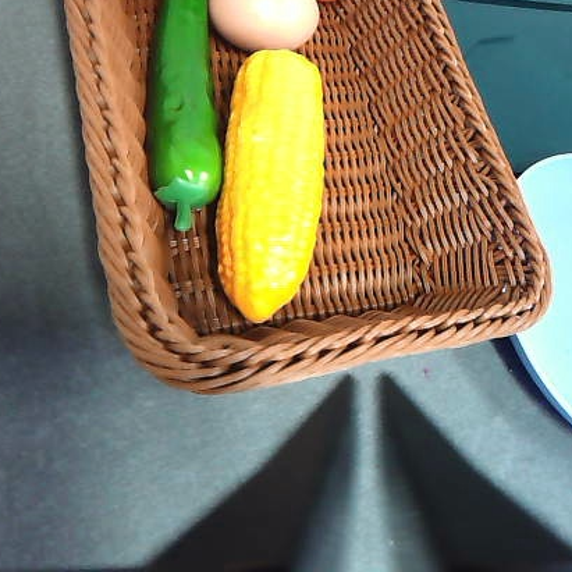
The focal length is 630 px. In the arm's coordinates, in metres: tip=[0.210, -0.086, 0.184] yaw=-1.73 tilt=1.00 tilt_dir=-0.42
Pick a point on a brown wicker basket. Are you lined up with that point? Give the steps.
Brown wicker basket: at (330, 341)
Spot straight below the gripper: (216, 533)
Gap right in the picture ≈ 0.023 m
Gap up in the picture ≈ 0.056 m
Picture right, in the arm's axes = (cos(yaw), sin(yaw)) = (cos(-1.73), sin(-1.73)) = (-0.159, -0.987)
Picture up, in the arm's axes = (-sin(yaw), cos(yaw)) = (0.987, -0.159)
Move = gap right × picture right + gap up × picture up = 0.023 × (-0.159, -0.987) + 0.056 × (0.987, -0.159) = (0.052, -0.032) m
New position = tip + move = (0.210, -0.086) + (0.052, -0.032) = (0.262, -0.118) m
Distance to move = √(0.052² + (-0.032)²) = 0.061 m
Lined up (within 0.02 m)? 0.061 ≥ 0.02, so no
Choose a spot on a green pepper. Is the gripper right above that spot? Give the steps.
Green pepper: at (183, 84)
Spot straight below the gripper: (216, 533)
Gap right in the picture ≈ -0.049 m
Gap up in the picture ≈ 0.181 m
Picture right, in the arm's axes = (cos(yaw), sin(yaw)) = (cos(-1.73), sin(-1.73)) = (-0.159, -0.987)
Picture up, in the arm's axes = (-sin(yaw), cos(yaw)) = (0.987, -0.159)
Move = gap right × picture right + gap up × picture up = -0.049 × (-0.159, -0.987) + 0.181 × (0.987, -0.159) = (0.186, 0.020) m
New position = tip + move = (0.210, -0.086) + (0.186, 0.020) = (0.396, -0.066) m
Distance to move = √(0.186² + 0.020²) = 0.187 m
Lined up (within 0.02 m)? 0.187 ≥ 0.02, so no
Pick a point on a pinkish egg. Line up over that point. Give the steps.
Pinkish egg: at (262, 7)
Spot straight below the gripper: (216, 533)
Gap right in the picture ≈ -0.019 m (measured in the arm's xy plane; from this camera angle, the point appears right of the landing spot)
Gap up in the picture ≈ 0.241 m
Picture right, in the arm's axes = (cos(yaw), sin(yaw)) = (cos(-1.73), sin(-1.73)) = (-0.159, -0.987)
Picture up, in the arm's axes = (-sin(yaw), cos(yaw)) = (0.987, -0.159)
Move = gap right × picture right + gap up × picture up = -0.019 × (-0.159, -0.987) + 0.241 × (0.987, -0.159) = (0.241, -0.020) m
New position = tip + move = (0.210, -0.086) + (0.241, -0.020) = (0.451, -0.106) m
Distance to move = √(0.241² + (-0.020)²) = 0.242 m
Lined up before moving (within 0.02 m)? 0.242 ≥ 0.02, so no
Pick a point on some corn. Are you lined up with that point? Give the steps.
Corn: at (270, 184)
Spot straight below the gripper: (216, 533)
Gap right in the picture ≈ -0.005 m (measured in the arm's xy plane; from this camera angle, the point appears right of the landing spot)
Gap up in the picture ≈ 0.130 m
Picture right, in the arm's axes = (cos(yaw), sin(yaw)) = (cos(-1.73), sin(-1.73)) = (-0.159, -0.987)
Picture up, in the arm's axes = (-sin(yaw), cos(yaw)) = (0.987, -0.159)
Move = gap right × picture right + gap up × picture up = -0.005 × (-0.159, -0.987) + 0.130 × (0.987, -0.159) = (0.129, -0.016) m
New position = tip + move = (0.210, -0.086) + (0.129, -0.016) = (0.339, -0.102) m
Distance to move = √(0.129² + (-0.016)²) = 0.130 m
Lined up (within 0.02 m)? 0.130 ≥ 0.02, so no
